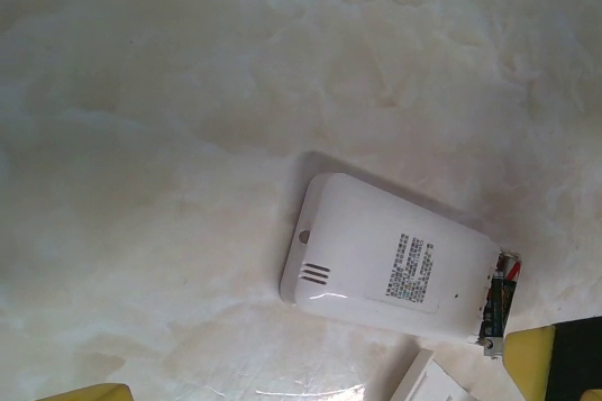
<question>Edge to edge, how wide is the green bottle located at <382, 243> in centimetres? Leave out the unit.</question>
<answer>not visible</answer>
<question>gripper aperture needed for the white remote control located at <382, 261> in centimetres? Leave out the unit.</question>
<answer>5</answer>
